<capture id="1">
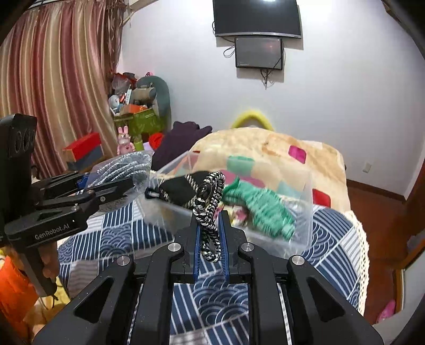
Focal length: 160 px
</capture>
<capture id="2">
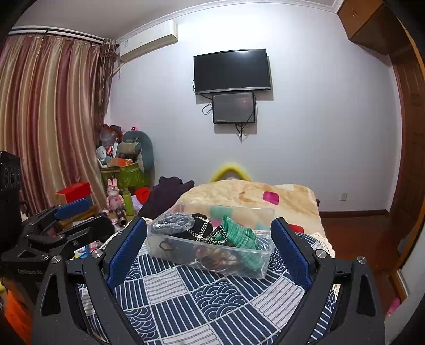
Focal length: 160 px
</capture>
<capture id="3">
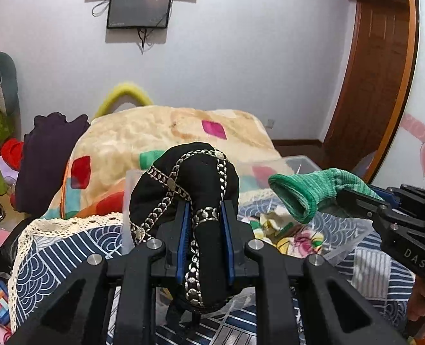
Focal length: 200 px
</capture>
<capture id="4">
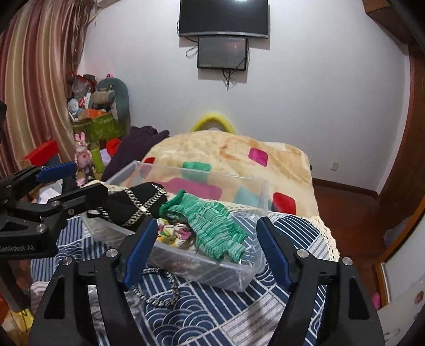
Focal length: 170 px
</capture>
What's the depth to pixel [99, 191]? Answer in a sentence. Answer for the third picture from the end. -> Pixel [99, 191] has a depth from the camera of 1564 mm.
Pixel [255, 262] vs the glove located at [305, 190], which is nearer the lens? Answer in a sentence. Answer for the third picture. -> Checking pixel [255, 262] against the glove located at [305, 190], the one with less depth is pixel [255, 262].
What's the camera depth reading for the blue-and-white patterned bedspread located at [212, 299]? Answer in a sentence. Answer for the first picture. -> The camera sees the blue-and-white patterned bedspread located at [212, 299] at a depth of 158 mm.
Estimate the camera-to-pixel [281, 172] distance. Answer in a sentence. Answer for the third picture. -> Pixel [281, 172] sits 287 mm from the camera.
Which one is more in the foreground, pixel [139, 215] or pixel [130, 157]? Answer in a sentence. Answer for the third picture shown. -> From the camera's viewpoint, the closer of pixel [139, 215] and pixel [130, 157] is pixel [139, 215].
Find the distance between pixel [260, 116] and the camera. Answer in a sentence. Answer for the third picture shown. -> Relative to the camera, pixel [260, 116] sits at a depth of 1710 mm.
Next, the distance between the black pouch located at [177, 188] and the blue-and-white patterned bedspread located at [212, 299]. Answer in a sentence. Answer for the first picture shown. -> The direct distance between the black pouch located at [177, 188] and the blue-and-white patterned bedspread located at [212, 299] works out to 151 mm.
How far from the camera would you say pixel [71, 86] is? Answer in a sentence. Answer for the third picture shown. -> The z-distance from the camera to pixel [71, 86] is 1006 mm.
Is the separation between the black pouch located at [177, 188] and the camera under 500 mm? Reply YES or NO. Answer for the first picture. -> YES
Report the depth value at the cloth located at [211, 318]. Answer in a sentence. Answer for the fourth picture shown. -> From the lens, the cloth located at [211, 318] is about 137 mm away.
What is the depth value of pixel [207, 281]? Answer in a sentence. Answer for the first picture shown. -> Measured from the camera, pixel [207, 281] is 181 mm away.
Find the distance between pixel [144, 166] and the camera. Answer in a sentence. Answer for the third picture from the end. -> Along the camera's viewing axis, pixel [144, 166] is 1706 mm out.
